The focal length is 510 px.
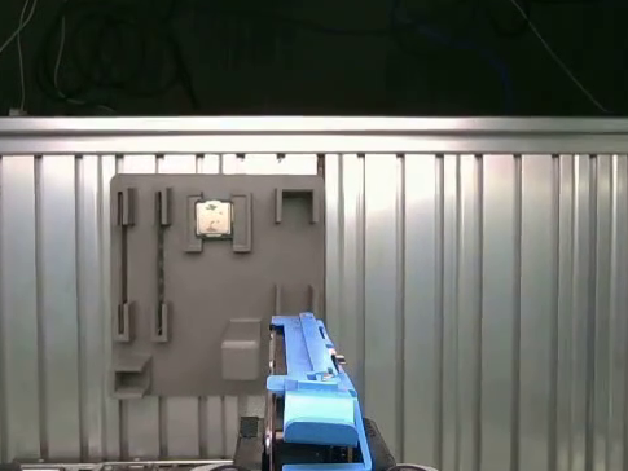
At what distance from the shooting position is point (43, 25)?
1290mm

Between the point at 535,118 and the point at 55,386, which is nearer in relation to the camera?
the point at 55,386

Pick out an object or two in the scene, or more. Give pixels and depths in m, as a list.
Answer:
- disk (314, 423): 0.121 m
- grey fixture plate (216, 273): 0.495 m
- ribbed bench (491, 312): 0.532 m

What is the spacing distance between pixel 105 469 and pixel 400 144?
42.9 centimetres

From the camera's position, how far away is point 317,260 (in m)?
0.51

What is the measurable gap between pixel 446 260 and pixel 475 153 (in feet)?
0.37

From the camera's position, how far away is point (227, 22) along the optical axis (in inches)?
52.36

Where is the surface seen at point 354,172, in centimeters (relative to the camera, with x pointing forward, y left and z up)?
(51.7, -3.9, 6.3)

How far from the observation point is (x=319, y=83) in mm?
1358

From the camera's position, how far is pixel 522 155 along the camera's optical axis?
53.2 centimetres

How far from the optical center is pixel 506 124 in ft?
1.73

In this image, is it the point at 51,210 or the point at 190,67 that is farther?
the point at 190,67

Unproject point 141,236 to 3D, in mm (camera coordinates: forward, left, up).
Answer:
(488, 167, -1)

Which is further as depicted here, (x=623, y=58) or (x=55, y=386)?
(x=623, y=58)

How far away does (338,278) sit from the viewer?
51.7 centimetres

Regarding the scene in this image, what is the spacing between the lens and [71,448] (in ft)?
1.62

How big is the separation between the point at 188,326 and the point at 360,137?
0.832 ft

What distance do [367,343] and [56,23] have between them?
1.25 metres
